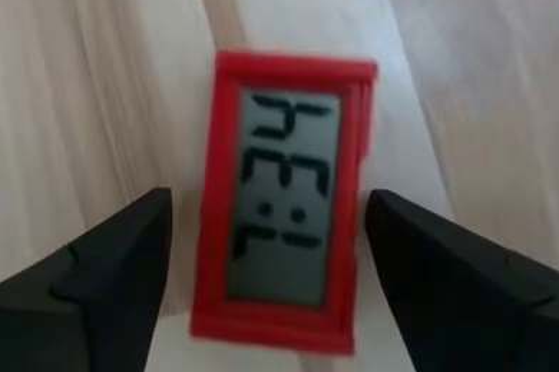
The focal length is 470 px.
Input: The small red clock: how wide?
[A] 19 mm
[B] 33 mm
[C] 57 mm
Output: B
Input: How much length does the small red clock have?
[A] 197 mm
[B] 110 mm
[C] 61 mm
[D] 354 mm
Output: C
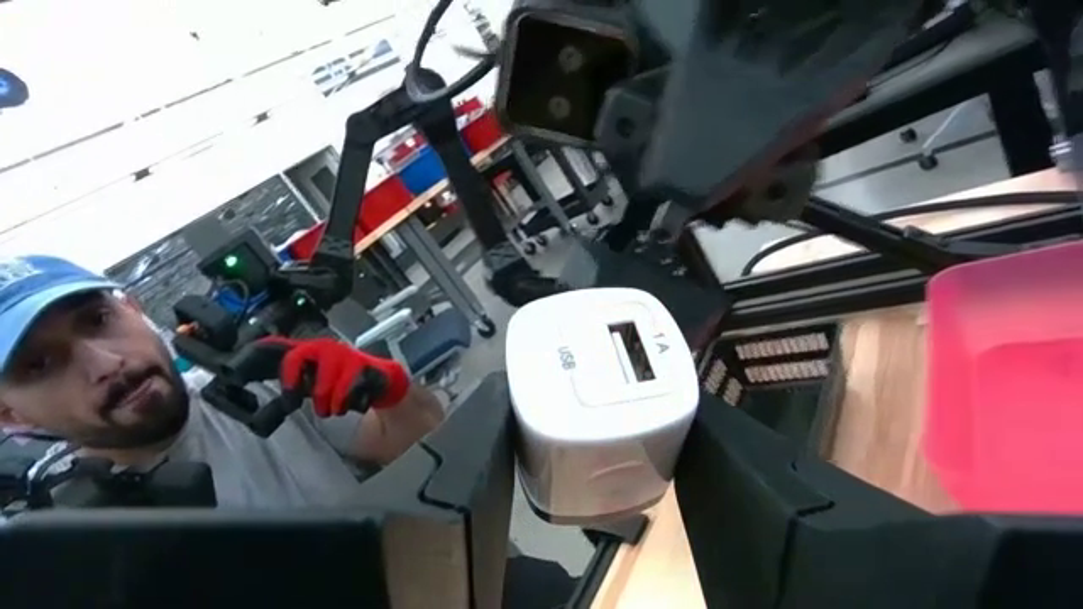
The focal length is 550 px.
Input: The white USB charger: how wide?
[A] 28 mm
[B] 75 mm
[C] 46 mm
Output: A
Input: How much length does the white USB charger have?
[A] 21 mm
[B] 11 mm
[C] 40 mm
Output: C
